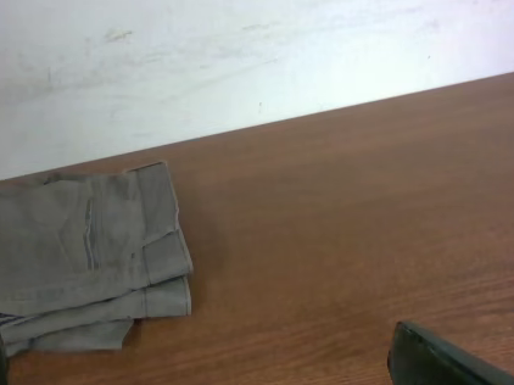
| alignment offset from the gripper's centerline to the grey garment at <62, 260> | 13.1 cm left, 13.9 cm down |
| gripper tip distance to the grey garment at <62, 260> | 30.8 cm |
